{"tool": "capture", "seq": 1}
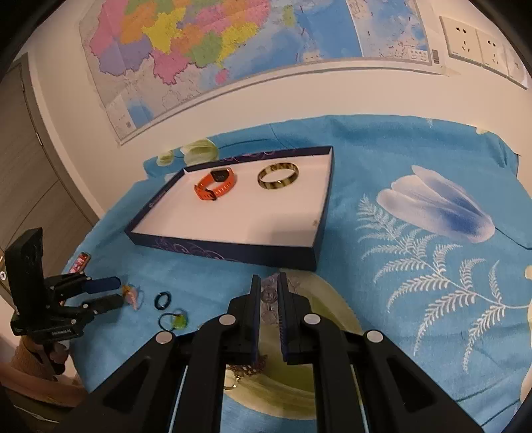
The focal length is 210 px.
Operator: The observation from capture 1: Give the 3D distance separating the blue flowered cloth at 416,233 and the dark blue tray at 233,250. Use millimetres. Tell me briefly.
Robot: Estimated: 176 mm.
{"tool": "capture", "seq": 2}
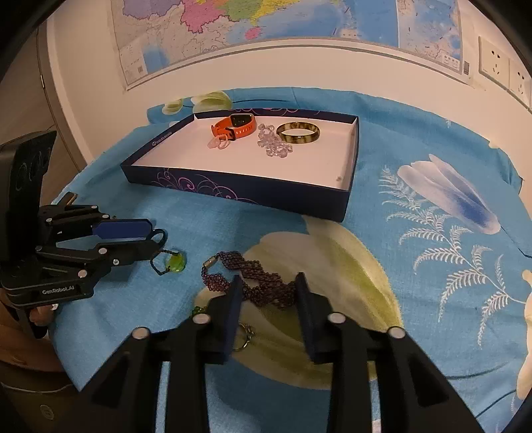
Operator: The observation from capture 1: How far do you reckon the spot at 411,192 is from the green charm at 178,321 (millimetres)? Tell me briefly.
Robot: About 284 mm, straight-line.
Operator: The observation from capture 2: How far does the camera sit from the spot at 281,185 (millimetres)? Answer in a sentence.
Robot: It's 150 mm away.
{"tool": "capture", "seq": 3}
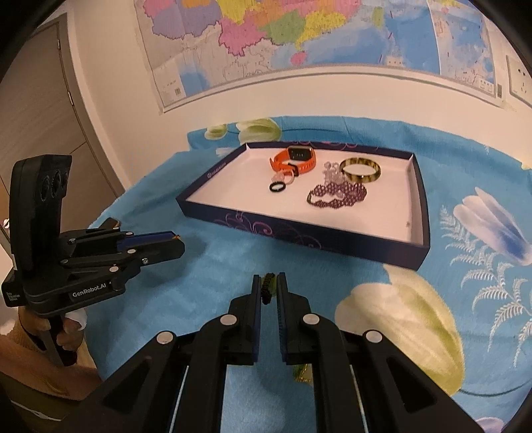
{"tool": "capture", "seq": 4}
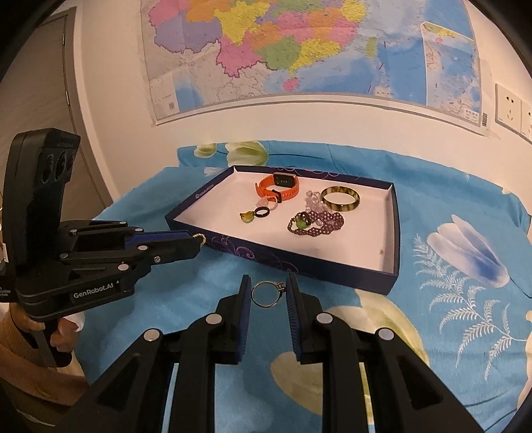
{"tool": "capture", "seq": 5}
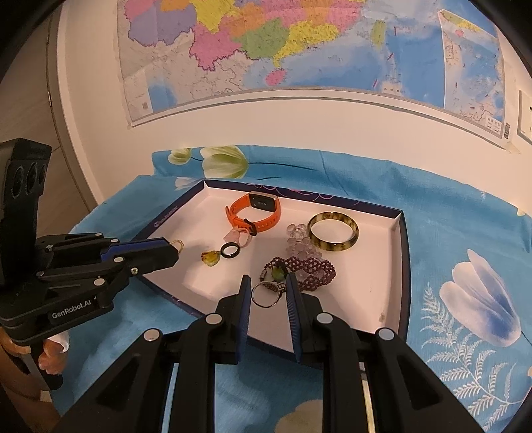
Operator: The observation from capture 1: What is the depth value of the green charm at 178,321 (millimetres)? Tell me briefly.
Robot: Looks like 162 mm.
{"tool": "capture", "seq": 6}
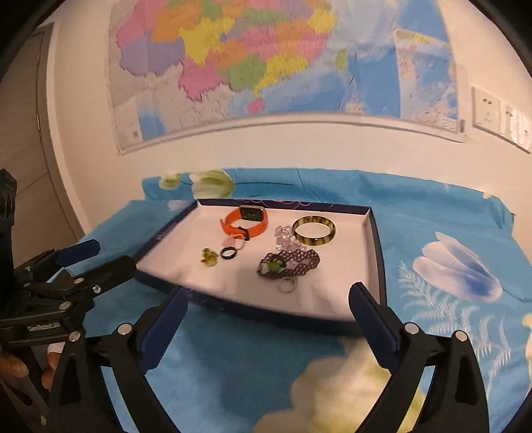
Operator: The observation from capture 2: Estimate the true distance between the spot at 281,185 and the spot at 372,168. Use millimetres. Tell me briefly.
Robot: Close to 124 mm.
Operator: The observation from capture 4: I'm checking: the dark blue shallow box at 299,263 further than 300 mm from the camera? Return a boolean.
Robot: false
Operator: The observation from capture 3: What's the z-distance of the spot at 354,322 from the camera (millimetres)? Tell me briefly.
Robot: Close to 128 mm.
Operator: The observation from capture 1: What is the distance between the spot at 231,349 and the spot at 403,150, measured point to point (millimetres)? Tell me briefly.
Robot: About 356 mm apart.
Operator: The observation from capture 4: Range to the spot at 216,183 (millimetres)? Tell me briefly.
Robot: Roughly 359 mm.
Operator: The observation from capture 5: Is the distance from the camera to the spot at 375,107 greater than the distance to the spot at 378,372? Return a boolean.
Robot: true
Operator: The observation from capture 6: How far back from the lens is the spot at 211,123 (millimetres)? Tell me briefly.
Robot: Approximately 389 mm.
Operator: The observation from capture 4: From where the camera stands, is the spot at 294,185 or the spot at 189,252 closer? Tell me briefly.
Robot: The spot at 189,252, by the look of it.
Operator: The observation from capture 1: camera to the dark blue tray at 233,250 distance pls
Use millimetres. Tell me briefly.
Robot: Close to 185 mm.
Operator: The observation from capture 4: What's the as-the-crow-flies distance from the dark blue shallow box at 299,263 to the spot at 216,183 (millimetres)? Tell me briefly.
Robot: approx 239 mm
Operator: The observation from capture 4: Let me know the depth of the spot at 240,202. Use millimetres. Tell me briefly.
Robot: Close to 328 mm.
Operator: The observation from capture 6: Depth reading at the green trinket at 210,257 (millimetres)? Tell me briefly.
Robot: About 247 mm.
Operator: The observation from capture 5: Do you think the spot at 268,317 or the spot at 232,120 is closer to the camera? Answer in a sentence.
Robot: The spot at 268,317 is closer.
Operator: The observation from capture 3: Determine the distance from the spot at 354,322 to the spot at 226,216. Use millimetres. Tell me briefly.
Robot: Just about 165 mm.
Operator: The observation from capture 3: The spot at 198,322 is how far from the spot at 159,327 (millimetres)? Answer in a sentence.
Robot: They're about 45 mm apart.
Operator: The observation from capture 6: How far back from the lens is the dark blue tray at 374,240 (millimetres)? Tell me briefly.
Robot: Roughly 221 mm.
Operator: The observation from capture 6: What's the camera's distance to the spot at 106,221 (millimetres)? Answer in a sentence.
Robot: The camera is 407 mm from the spot at 106,221.
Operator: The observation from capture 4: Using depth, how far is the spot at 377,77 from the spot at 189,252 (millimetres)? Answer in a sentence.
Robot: That's roughly 413 mm.
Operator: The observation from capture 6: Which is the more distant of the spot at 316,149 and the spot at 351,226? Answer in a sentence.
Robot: The spot at 316,149 is the farther one.
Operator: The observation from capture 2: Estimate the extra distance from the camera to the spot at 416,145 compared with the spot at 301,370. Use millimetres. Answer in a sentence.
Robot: My estimate is 138 mm.
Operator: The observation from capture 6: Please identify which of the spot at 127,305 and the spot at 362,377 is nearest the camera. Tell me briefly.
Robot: Should be the spot at 362,377.
